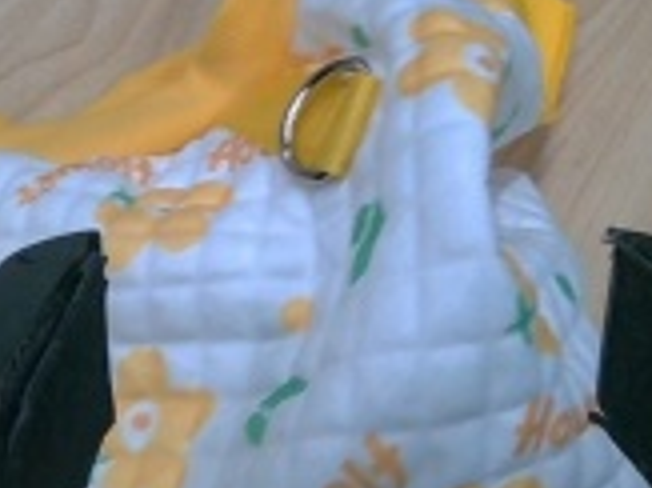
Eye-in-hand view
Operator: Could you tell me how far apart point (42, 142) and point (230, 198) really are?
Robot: I get 6.4 cm.
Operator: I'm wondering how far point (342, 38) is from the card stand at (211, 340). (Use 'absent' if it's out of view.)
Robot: absent
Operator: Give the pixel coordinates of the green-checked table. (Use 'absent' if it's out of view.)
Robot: absent
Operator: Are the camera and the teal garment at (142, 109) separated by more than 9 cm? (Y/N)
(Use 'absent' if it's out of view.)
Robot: absent
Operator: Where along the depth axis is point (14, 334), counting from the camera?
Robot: Its depth is about 7.6 cm.
